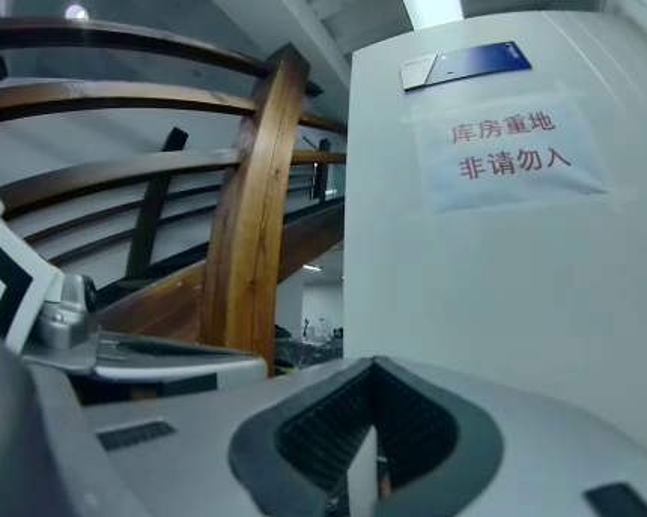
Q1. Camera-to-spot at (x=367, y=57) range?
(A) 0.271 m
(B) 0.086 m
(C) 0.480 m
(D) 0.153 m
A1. C

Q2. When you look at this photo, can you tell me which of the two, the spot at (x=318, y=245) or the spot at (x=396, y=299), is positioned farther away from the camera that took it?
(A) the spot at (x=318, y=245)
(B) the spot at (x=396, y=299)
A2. A

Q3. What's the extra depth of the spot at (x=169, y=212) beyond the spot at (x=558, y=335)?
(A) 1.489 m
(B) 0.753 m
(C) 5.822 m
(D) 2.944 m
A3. A

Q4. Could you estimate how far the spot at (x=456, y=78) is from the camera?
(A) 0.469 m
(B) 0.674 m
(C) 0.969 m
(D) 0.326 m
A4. D

